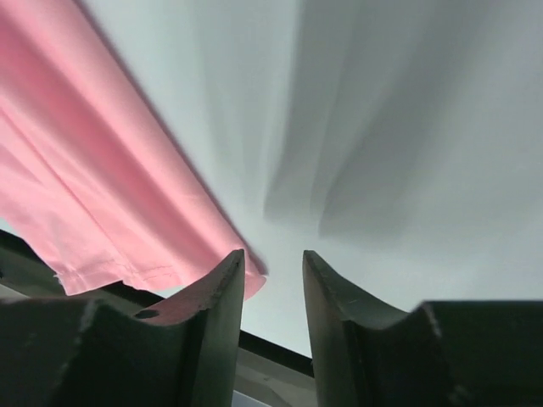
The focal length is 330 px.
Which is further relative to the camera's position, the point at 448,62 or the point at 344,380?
the point at 448,62

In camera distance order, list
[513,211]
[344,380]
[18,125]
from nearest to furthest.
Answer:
1. [344,380]
2. [513,211]
3. [18,125]

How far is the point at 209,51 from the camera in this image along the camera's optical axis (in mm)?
117

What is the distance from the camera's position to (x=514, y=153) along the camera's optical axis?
0.347ft

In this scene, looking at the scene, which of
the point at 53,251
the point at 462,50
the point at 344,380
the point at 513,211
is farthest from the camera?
the point at 53,251

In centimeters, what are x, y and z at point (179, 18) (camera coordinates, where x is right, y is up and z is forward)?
(-3.4, 6.4, 11.3)

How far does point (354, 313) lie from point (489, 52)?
0.255ft

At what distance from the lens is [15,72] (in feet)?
0.479

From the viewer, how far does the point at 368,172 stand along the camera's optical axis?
13.0cm

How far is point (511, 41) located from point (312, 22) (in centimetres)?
5.4

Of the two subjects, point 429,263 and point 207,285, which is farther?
point 429,263

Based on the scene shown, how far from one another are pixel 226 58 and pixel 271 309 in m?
0.166

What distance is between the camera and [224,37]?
112 mm

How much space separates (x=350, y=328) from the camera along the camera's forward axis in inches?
2.48

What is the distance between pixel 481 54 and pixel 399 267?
0.317ft

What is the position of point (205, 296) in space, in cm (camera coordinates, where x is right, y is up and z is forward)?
(-2.0, -2.5, 9.1)

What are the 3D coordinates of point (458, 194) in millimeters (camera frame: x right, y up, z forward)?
(66, 4, 121)

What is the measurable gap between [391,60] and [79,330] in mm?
103

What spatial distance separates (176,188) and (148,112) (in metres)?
0.041

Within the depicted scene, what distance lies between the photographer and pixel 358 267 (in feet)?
0.547

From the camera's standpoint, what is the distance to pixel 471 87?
3.81 inches

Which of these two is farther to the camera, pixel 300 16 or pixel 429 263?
pixel 429 263

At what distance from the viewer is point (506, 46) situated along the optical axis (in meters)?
0.086
